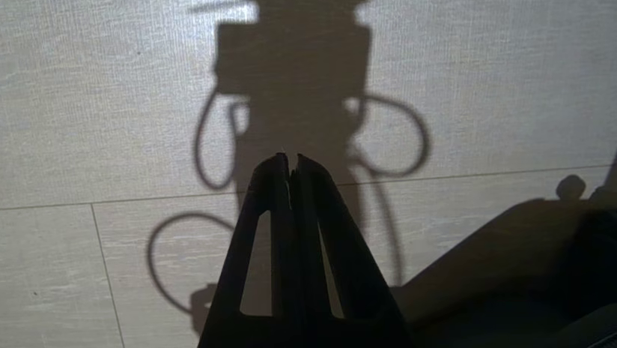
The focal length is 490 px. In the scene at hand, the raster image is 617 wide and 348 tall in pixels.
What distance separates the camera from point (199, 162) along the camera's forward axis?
0.438 meters

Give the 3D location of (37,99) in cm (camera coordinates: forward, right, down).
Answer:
(40.5, -23.9, -6.6)

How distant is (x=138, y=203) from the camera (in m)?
0.446

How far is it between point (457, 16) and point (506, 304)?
280 mm

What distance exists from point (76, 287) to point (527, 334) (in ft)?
1.402

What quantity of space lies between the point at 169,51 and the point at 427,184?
0.260m

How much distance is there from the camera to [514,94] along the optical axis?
44.7cm

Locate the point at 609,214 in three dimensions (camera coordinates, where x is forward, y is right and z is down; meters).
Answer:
(0.476, 0.270, 0.038)

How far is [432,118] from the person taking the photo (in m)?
0.447

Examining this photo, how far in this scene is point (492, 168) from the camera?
0.468 metres

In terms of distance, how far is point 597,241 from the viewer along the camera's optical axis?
462 millimetres

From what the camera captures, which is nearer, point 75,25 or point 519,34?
point 75,25

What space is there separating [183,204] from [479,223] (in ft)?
0.924

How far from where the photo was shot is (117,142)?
0.425 metres

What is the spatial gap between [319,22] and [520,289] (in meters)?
0.331

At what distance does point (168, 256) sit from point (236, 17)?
23.3cm

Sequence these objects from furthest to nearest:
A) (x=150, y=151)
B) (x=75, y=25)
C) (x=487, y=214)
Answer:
(x=487, y=214), (x=150, y=151), (x=75, y=25)

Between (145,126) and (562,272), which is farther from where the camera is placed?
(562,272)

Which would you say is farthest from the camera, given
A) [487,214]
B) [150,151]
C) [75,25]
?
[487,214]

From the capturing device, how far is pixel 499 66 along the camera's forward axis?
43.8 cm

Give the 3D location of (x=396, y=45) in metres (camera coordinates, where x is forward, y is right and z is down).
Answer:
(0.423, 0.071, -0.107)

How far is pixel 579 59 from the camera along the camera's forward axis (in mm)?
442
